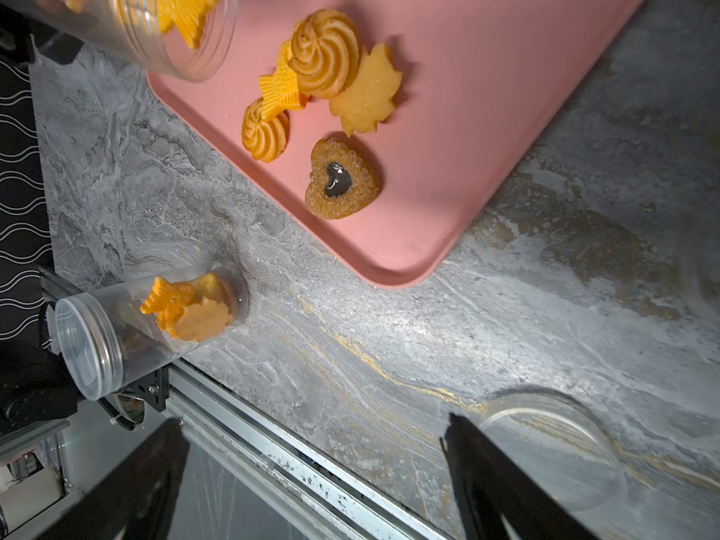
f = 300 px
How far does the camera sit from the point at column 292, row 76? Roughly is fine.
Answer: 178 mm
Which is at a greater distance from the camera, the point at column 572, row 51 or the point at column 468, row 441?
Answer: the point at column 572, row 51
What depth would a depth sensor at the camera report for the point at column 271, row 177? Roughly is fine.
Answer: 222 mm
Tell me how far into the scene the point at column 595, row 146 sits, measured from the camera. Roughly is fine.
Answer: 150 mm
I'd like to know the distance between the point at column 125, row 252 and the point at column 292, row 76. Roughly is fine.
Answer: 316 mm
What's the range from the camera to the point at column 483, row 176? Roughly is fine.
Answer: 167 mm
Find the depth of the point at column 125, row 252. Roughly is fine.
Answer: 342 mm
